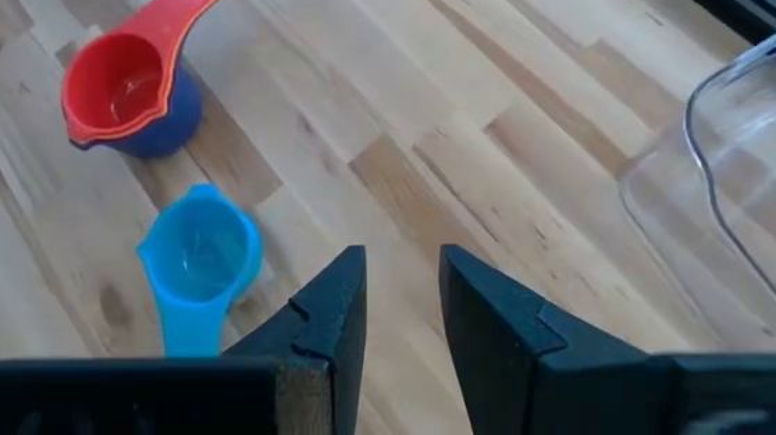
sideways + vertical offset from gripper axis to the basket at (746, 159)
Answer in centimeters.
right by 24.3 centimeters / down by 3.2 centimeters
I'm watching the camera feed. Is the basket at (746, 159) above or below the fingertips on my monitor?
above
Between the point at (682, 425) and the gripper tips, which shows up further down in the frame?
the point at (682, 425)
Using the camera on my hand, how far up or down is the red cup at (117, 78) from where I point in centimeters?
up by 1.3 centimeters
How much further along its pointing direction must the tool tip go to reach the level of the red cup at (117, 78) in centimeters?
24.5 centimeters
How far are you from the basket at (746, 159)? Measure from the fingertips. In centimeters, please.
31.0 centimeters
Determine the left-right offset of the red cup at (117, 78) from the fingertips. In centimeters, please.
left by 19.4 centimeters
